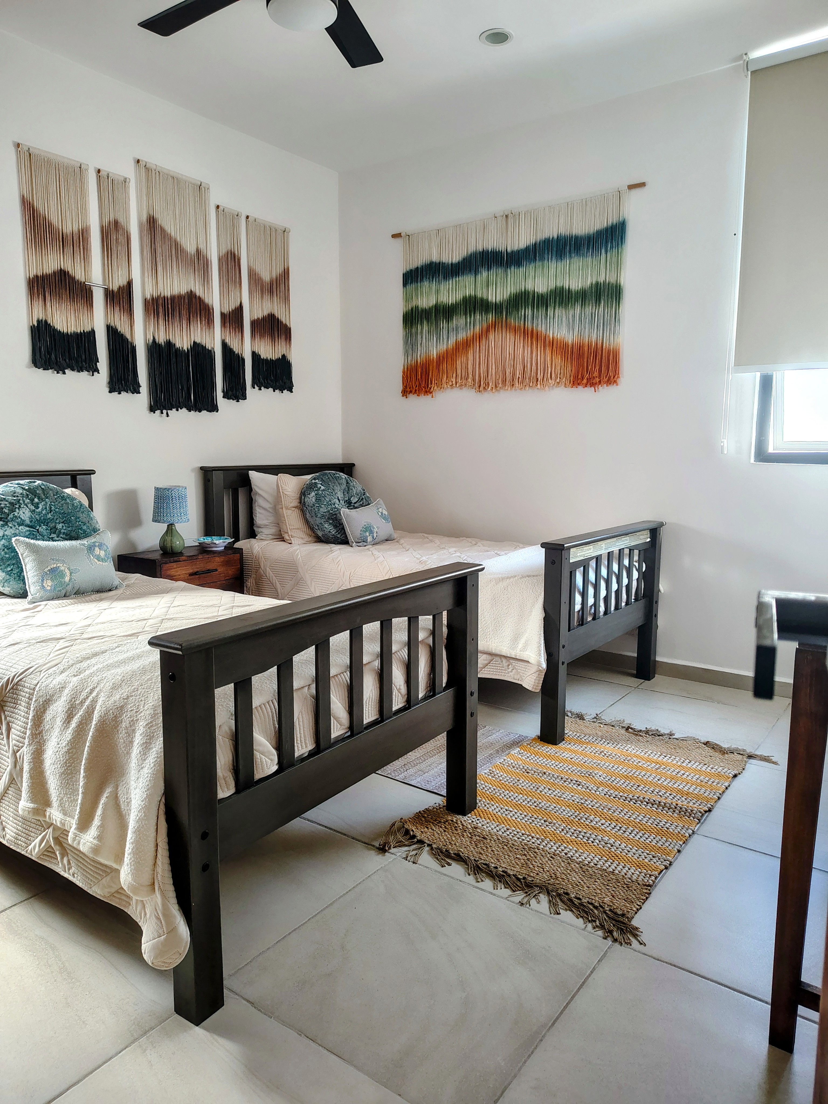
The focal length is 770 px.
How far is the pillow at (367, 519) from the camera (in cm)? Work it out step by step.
Endpoints: (345, 530), (389, 518)
True span ≈ 24.1 cm
Span in the image = √((389 - 345)² + (530 - 518)²) = 46 px
Depth = focal length · true span / span in the image = 770 · 24.1 / 46 = 403.4 cm
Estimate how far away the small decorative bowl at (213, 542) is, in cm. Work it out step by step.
Endpoints: (197, 541), (234, 541)
True span ≈ 18.2 cm
Span in the image = 234 - 197 = 37 px
Depth = focal length · true span / span in the image = 770 · 18.2 / 37 = 378.8 cm
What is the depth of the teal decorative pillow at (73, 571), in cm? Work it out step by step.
Endpoints: (23, 570), (111, 555)
True span ≈ 29.7 cm
Span in the image = √((111 - 23)² + (570 - 555)²) = 89 px
Depth = focal length · true span / span in the image = 770 · 29.7 / 89 = 257.0 cm
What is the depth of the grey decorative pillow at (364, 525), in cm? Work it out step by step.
Endpoints: (345, 530), (389, 518)
True span ≈ 24.1 cm
Span in the image = √((389 - 345)² + (530 - 518)²) = 46 px
Depth = focal length · true span / span in the image = 770 · 24.1 / 46 = 403.4 cm
